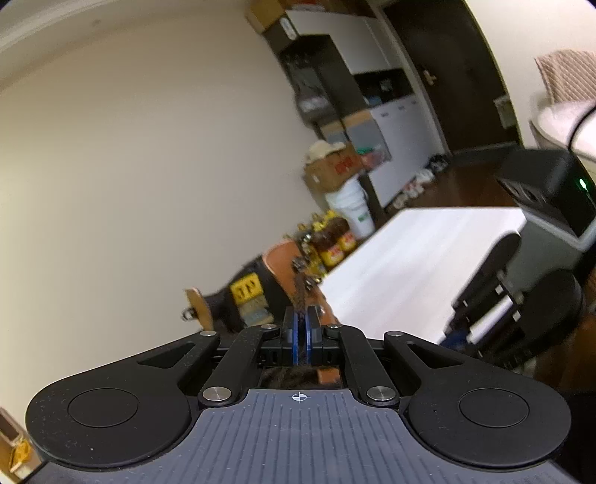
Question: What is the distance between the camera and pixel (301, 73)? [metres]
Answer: Around 2.18 m.

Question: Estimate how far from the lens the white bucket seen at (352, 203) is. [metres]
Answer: Around 2.12 m.

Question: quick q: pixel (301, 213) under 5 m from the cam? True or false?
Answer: True.

